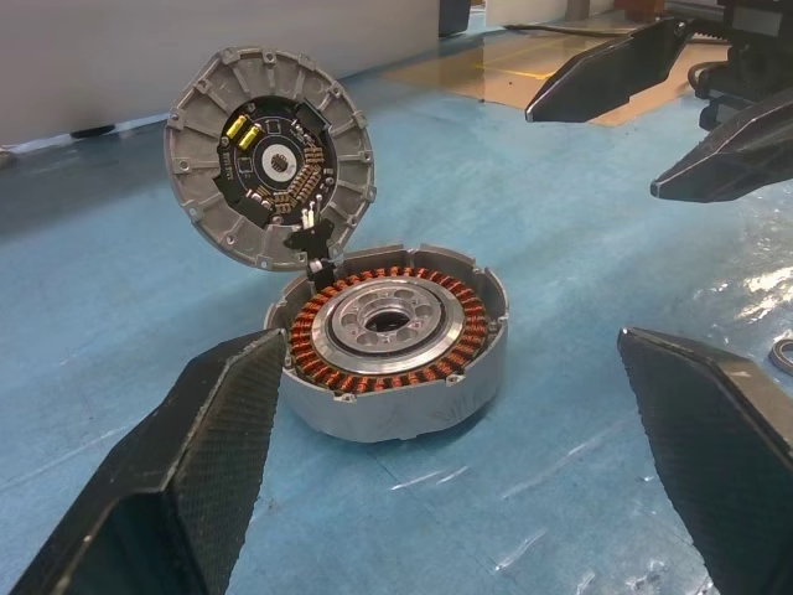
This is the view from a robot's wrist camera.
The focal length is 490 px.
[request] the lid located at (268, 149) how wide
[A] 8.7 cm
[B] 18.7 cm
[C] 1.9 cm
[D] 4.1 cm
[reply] A
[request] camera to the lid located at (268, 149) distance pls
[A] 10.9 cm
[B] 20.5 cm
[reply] B
